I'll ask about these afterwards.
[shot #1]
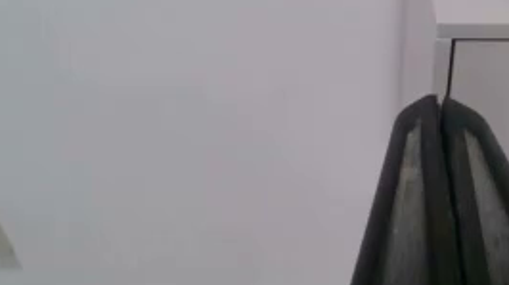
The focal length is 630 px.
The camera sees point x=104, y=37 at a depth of 61.6cm.
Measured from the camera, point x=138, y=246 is 81.0cm away.
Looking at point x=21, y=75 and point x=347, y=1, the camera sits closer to point x=347, y=1.
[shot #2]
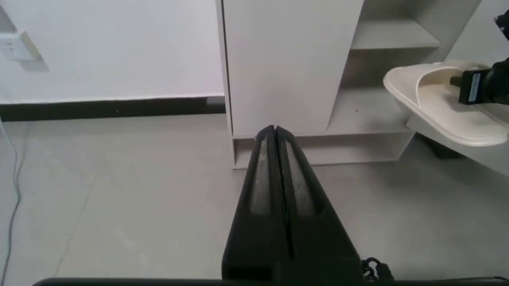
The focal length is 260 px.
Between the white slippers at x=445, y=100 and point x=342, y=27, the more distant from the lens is point x=342, y=27.
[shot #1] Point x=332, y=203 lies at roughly 72.2cm from the camera.
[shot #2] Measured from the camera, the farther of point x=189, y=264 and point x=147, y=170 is point x=147, y=170.
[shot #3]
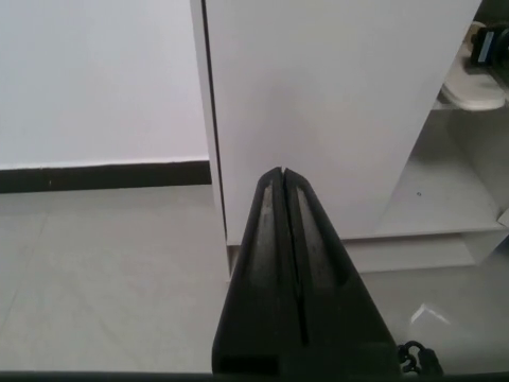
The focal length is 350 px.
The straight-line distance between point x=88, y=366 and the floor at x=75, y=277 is 15.2cm.
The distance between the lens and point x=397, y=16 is 26.3cm.
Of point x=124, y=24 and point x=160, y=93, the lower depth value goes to point x=124, y=24.
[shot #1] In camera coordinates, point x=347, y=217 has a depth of 73.6cm.
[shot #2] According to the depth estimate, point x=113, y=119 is 78.2cm from the camera.
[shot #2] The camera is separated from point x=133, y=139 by 73.7cm.
